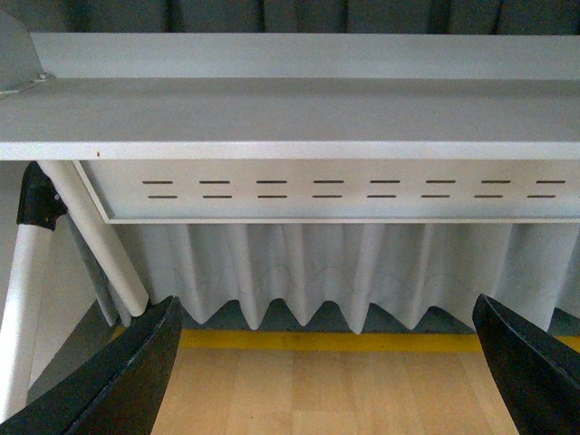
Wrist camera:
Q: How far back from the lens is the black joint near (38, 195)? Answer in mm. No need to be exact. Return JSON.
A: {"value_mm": 495}
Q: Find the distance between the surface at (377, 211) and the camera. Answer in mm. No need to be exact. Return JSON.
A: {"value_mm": 602}
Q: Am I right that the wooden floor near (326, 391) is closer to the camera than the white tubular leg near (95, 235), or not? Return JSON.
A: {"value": false}
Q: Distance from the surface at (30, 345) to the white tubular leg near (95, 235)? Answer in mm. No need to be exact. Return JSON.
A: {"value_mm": 179}
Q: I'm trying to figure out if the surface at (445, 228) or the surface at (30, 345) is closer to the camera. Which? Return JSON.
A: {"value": "surface at (30, 345)"}
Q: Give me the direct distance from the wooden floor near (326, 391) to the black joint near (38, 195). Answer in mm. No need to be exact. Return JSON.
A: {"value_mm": 606}
